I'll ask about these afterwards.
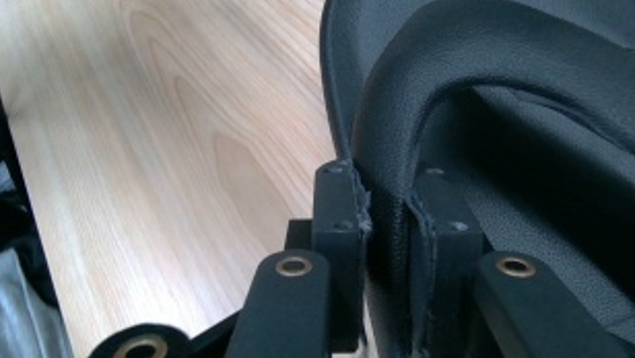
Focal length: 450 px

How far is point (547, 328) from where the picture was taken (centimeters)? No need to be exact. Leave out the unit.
6
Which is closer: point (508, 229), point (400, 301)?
point (400, 301)
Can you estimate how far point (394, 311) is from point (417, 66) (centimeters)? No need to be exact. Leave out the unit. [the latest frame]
5
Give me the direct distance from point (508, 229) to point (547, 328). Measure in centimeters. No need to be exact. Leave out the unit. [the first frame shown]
8
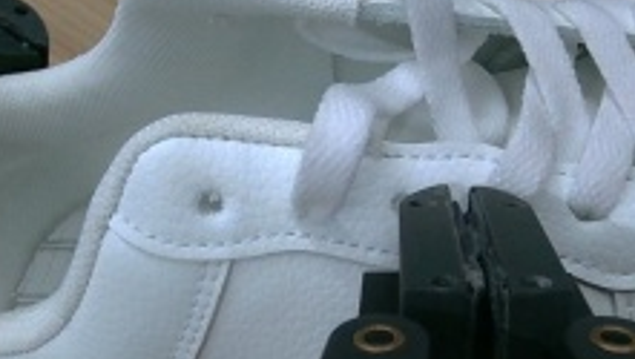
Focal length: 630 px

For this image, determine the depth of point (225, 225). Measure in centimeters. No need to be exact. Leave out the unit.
12
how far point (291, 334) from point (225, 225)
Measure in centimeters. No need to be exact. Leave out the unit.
2
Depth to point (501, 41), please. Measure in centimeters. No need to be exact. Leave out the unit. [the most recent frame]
13
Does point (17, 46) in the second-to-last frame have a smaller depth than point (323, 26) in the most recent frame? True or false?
false
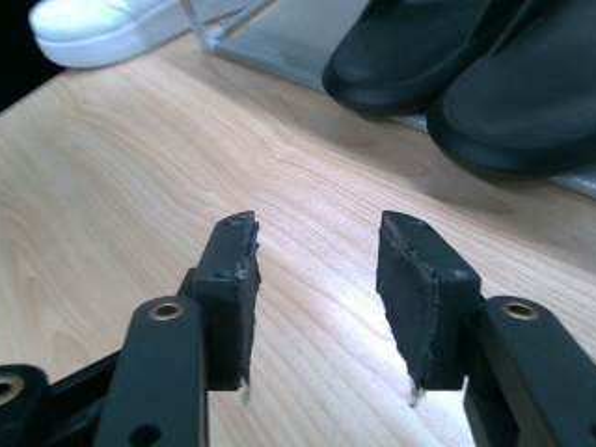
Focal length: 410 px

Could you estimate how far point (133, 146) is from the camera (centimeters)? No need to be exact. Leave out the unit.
33
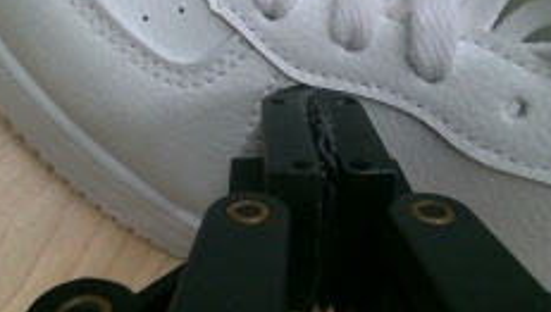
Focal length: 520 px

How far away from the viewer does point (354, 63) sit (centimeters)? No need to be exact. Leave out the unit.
10
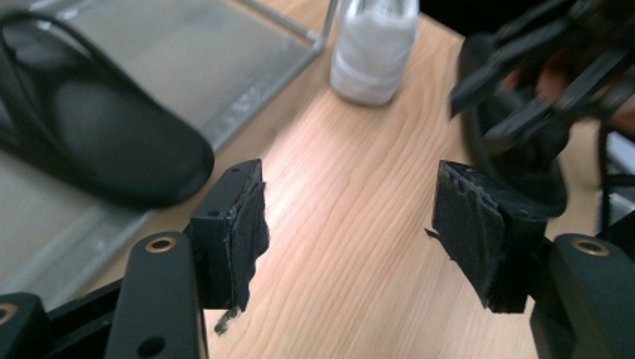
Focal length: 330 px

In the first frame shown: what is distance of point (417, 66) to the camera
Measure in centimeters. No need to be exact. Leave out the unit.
10
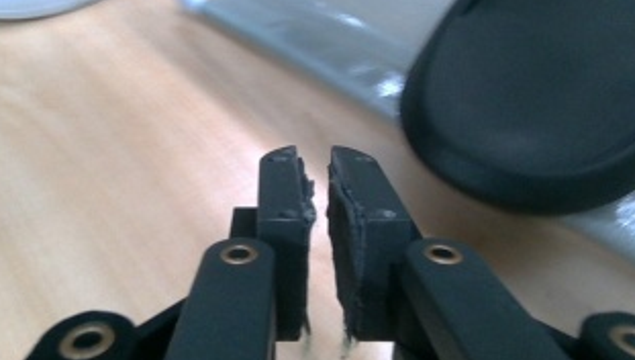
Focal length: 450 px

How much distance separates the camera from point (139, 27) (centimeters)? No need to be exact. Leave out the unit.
28
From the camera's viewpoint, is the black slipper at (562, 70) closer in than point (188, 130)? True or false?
true
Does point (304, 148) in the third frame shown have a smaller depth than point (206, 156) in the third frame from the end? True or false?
false
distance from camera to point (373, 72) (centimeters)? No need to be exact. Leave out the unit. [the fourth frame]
10
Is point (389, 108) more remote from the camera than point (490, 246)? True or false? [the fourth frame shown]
true
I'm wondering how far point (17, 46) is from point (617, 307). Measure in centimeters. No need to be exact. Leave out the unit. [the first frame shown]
45
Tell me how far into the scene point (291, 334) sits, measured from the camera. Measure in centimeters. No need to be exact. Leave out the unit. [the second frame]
11
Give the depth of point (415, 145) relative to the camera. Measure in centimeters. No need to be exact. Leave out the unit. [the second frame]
12
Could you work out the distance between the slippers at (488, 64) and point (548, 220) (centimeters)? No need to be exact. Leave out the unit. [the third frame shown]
9
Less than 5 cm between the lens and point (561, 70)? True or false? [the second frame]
false
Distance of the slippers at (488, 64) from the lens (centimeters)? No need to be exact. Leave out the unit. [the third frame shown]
23
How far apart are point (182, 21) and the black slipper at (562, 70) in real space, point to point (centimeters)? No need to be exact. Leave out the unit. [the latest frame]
21
